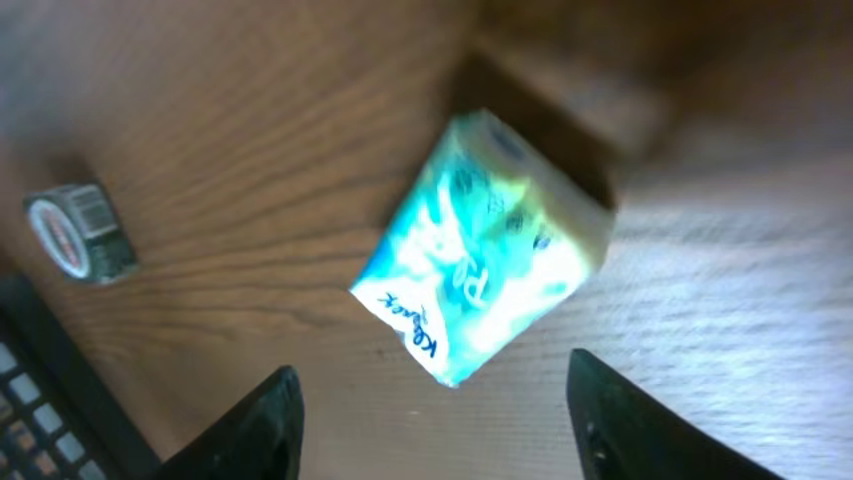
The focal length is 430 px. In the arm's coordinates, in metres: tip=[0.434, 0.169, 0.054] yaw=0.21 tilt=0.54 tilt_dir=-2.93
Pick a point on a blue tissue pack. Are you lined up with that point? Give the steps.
Blue tissue pack: pixel (479, 247)
Spot straight below the gripper: (477, 328)
Offset right in the image ≈ -0.001 m
Offset up in the image ≈ 0.025 m
Image right, in the arm's axes = (cos(yaw), sin(yaw)) = (cos(0.21), sin(0.21)) = (0.978, 0.208)
Image up, in the arm's axes = (-sin(yaw), cos(yaw)) = (-0.208, 0.978)
Move = offset right × image right + offset up × image up = -0.001 × (0.978, 0.208) + 0.025 × (-0.208, 0.978) = (-0.006, 0.024) m
Goal = tip + move = (0.434, 0.169) + (-0.006, 0.024) = (0.428, 0.193) m
Distance to move = √((-0.006)² + 0.024²) = 0.025 m
Lined up (within 0.02 m)? 0.025 ≥ 0.02, so no
